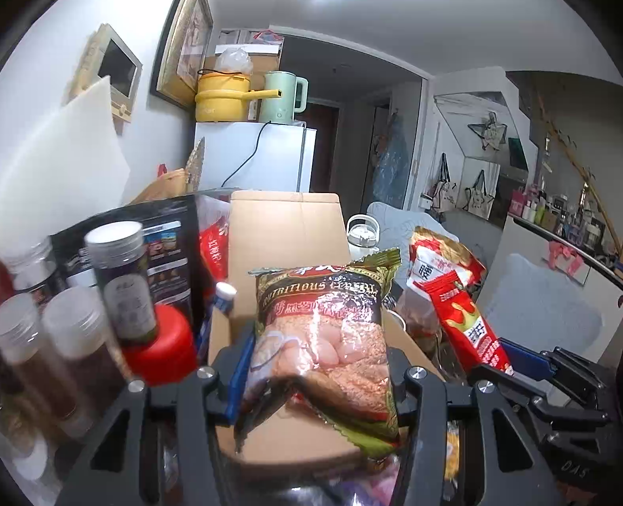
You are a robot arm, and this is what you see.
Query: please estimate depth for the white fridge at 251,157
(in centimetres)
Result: 91.4 cm.
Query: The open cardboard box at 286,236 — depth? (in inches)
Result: 17.5 in.
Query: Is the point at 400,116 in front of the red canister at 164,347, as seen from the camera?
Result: No.
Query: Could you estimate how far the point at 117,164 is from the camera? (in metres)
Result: 0.351 m.
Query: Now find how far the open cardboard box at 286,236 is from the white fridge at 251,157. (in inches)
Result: 24.5 in.
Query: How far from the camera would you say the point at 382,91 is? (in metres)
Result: 2.295 m.
